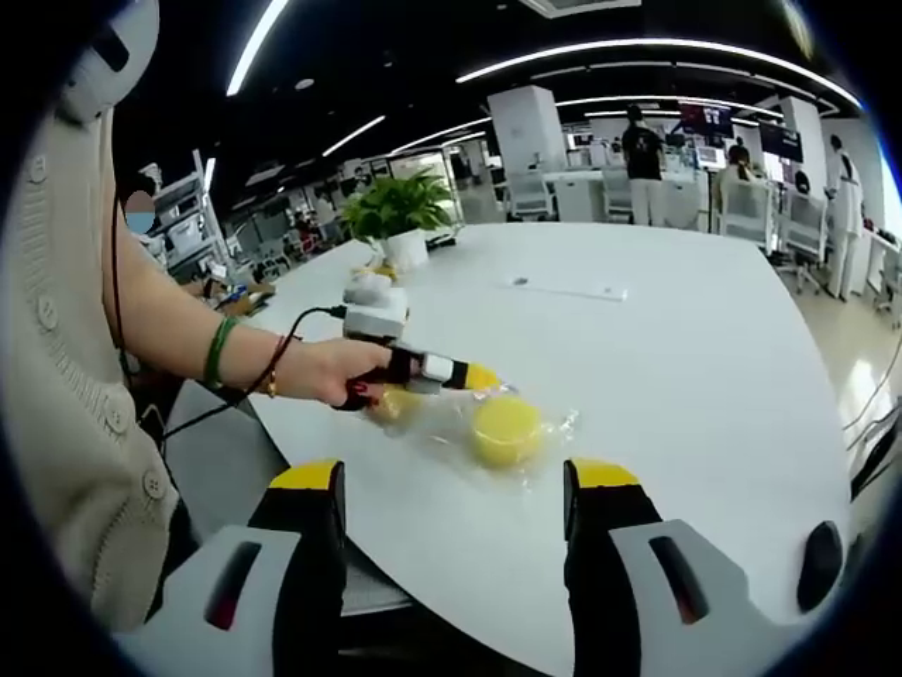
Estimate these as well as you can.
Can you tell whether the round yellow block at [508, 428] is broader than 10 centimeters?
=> No.
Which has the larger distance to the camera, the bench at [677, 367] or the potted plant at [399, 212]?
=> potted plant
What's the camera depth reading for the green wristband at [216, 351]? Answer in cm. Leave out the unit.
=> 21.7
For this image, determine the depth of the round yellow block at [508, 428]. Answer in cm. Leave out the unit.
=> 29.5
